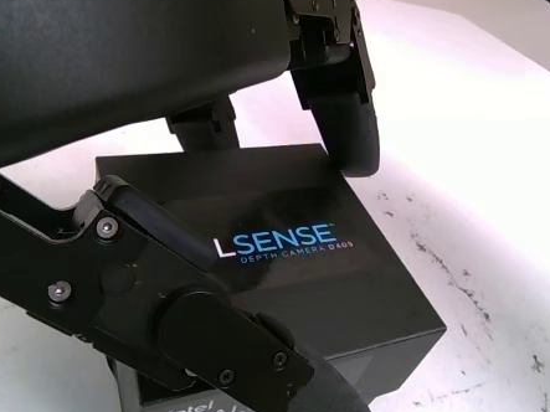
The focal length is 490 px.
The spot at (474, 250) is at a depth of 27.0 cm.
Of the spot at (427, 149) and the spot at (546, 287), the shallower in depth is the spot at (546, 287).
From the lens, the spot at (448, 107) is about 41.0 cm away.
Going straight from the spot at (546, 287) to the spot at (427, 149) covers 11.6 cm.
From the viewpoint of this photo, the spot at (445, 107) is 40.7 cm away.
